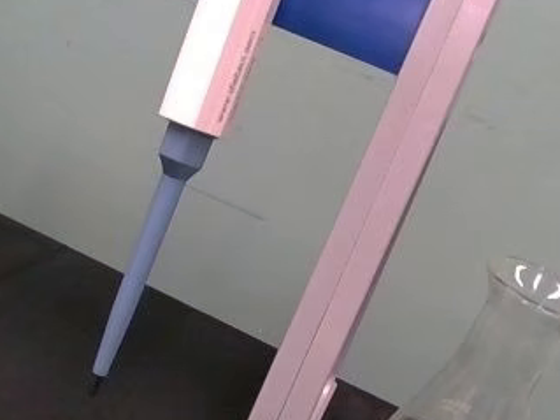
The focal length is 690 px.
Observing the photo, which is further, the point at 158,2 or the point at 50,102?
the point at 50,102

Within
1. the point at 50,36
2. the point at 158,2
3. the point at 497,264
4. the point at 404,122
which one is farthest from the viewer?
the point at 50,36

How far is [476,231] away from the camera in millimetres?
640

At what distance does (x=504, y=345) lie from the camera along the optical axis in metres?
0.250

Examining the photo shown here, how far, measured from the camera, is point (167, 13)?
705mm

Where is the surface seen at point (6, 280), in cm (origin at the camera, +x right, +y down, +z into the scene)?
(-16.6, 4.3, 41.7)

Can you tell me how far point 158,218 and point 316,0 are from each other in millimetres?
98

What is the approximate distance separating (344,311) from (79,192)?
60.3cm

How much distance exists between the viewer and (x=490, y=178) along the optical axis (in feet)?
2.052

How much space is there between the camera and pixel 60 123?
0.780 metres

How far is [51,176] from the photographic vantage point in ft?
2.632

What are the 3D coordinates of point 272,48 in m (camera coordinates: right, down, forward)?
(-0.007, -0.152, 0.670)

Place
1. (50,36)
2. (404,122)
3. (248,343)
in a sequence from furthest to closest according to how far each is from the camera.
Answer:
(50,36), (248,343), (404,122)

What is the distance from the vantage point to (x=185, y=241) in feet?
2.490

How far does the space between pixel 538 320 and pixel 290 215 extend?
47.0cm

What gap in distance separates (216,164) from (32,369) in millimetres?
398

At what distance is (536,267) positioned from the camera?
28.2 cm

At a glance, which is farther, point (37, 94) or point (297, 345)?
point (37, 94)

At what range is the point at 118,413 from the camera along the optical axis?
0.341m

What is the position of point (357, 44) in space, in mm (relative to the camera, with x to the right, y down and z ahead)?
(28, -60, 258)

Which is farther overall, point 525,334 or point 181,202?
point 181,202

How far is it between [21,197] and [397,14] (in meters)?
0.673

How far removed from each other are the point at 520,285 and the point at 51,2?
63.2 cm
